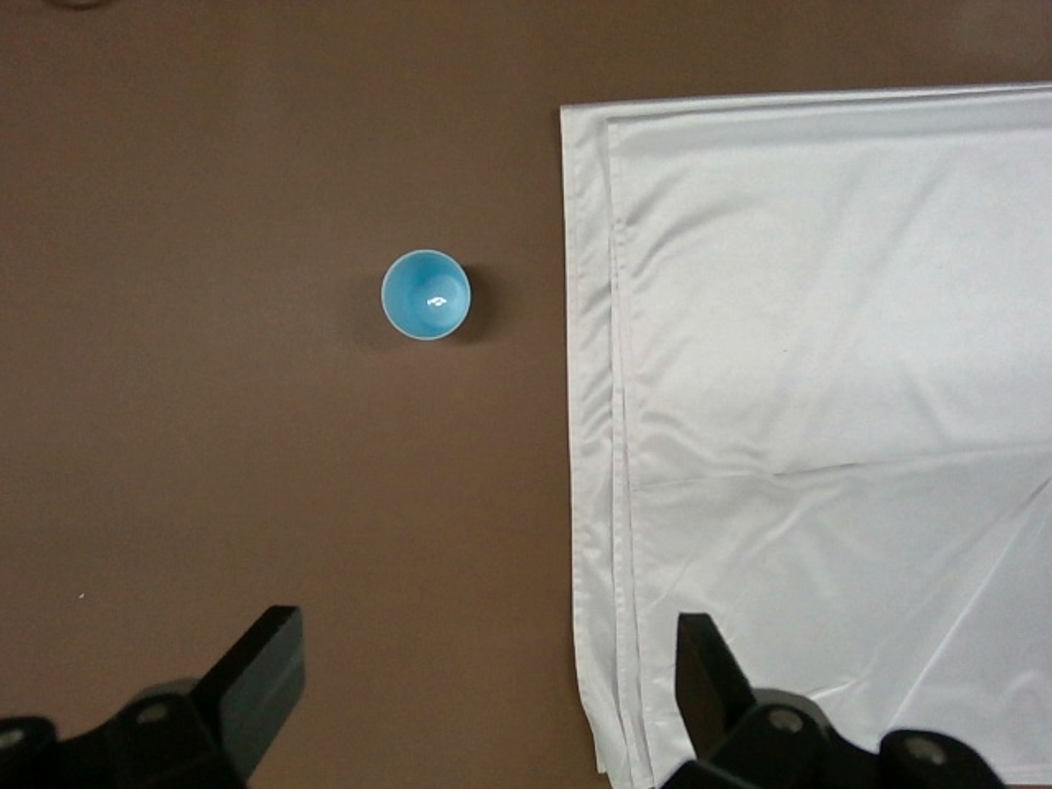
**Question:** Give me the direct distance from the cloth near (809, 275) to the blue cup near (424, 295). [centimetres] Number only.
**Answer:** 37.2

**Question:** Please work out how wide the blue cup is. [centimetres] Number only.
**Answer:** 8.0

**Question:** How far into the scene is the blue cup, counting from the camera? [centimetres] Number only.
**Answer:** 60.7

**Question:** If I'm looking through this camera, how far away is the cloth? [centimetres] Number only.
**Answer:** 61.7

